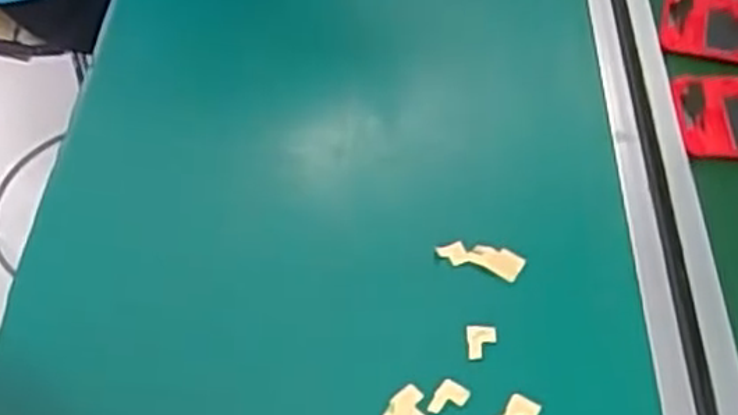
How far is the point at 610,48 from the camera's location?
579mm

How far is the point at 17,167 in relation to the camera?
159.5 cm

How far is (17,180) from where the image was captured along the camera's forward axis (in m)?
1.656

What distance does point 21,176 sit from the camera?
5.453 feet

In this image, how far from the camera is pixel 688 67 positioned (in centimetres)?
56.7

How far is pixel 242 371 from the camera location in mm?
945

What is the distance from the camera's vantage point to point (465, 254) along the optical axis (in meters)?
0.475

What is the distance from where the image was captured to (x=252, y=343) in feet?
3.101

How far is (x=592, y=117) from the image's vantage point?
0.696 metres
